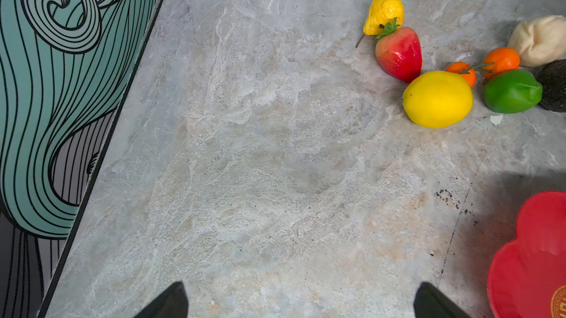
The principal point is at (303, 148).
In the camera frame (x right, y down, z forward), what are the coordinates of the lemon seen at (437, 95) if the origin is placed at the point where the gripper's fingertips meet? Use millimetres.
(171, -122, 199)
